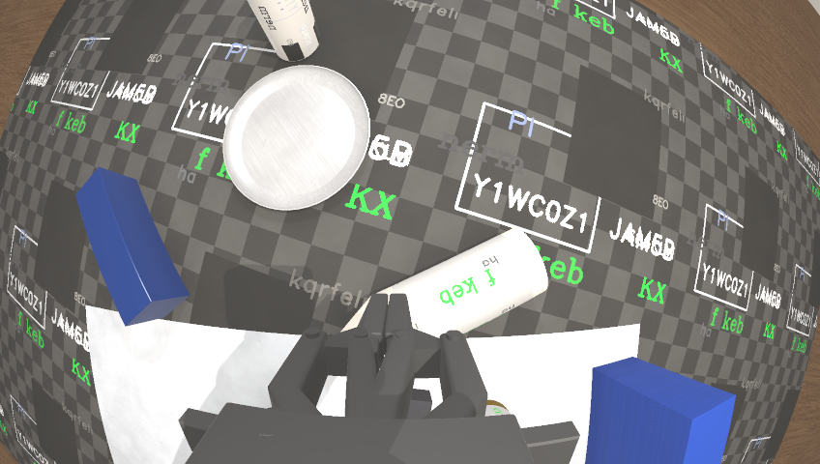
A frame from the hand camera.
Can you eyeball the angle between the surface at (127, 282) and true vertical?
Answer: 90 degrees
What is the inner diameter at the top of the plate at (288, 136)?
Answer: 15.2 centimetres
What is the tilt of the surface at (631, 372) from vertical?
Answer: 0 degrees
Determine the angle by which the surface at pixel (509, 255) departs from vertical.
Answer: 61 degrees
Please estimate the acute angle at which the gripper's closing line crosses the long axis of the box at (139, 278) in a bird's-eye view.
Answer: 54 degrees
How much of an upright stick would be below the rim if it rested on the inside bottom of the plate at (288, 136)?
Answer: 1.2 centimetres
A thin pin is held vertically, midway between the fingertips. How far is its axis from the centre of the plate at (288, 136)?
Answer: 17.3 centimetres
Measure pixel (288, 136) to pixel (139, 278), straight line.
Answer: 20.3 centimetres
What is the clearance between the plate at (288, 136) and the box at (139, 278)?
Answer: 11.5 centimetres
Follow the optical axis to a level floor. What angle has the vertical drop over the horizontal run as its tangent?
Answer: 85 degrees
